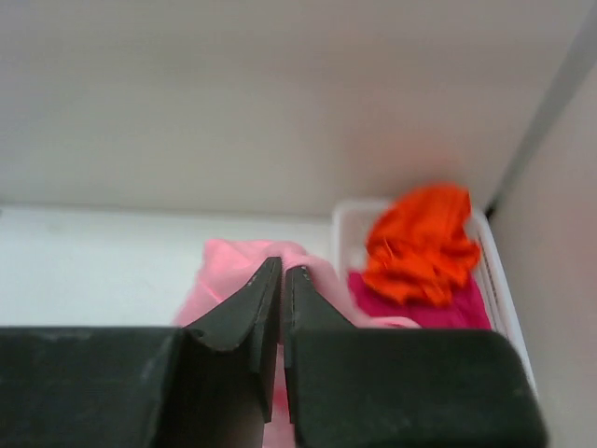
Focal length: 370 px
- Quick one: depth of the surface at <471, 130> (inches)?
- 23.6 in or so.
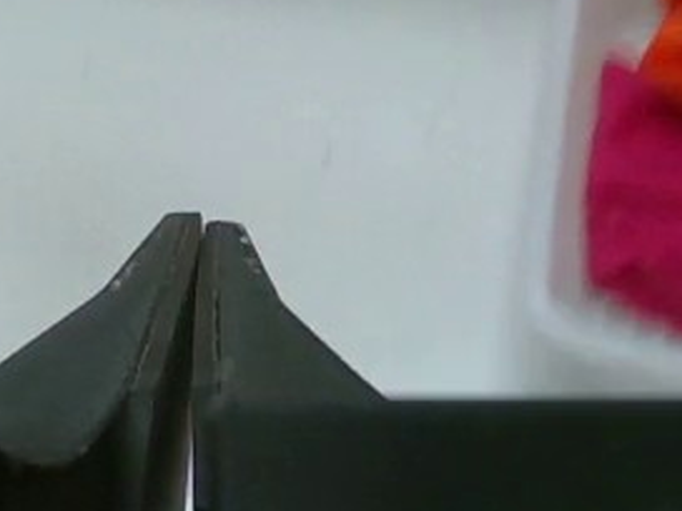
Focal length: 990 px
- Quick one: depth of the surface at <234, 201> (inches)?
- 25.2 in or so.
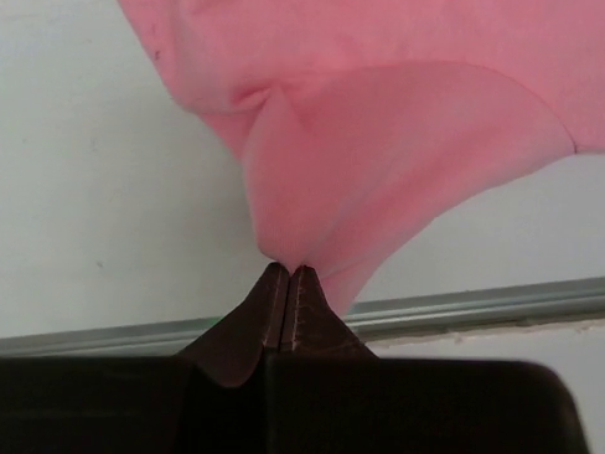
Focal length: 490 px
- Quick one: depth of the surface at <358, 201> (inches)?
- 9.0 in or so.
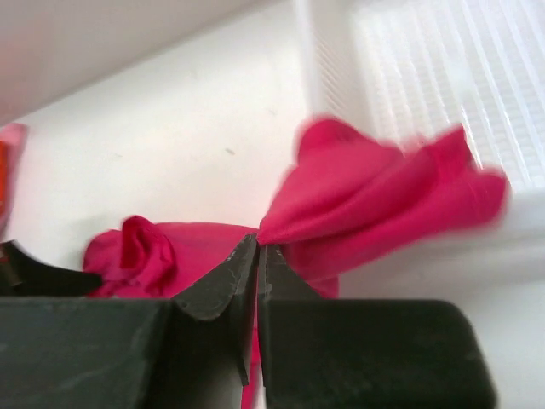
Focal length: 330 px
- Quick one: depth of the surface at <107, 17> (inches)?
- 18.6 in or so.
